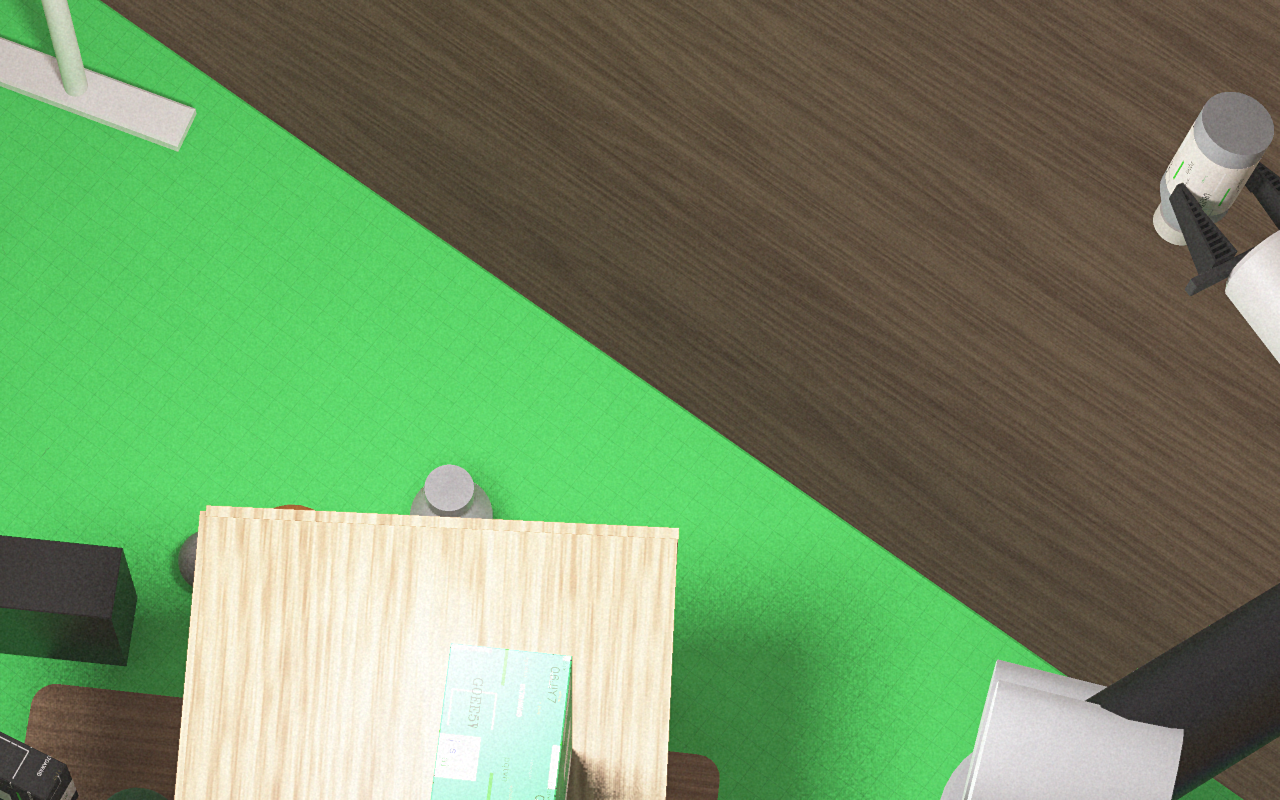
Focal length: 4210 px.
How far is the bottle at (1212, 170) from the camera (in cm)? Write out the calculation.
Physical size ≈ 4.3 cm
Edge pixels: (1178, 150), (1241, 188)
Size in pixels = √((1241 - 1178)² + (188 - 150)²) = 74 px
Distance = focal length · physical size / size in pixels = 4210 · 4.3 / 74 = 244.6 cm
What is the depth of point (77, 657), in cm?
266.4
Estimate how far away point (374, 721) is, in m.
2.37
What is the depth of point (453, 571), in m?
2.40
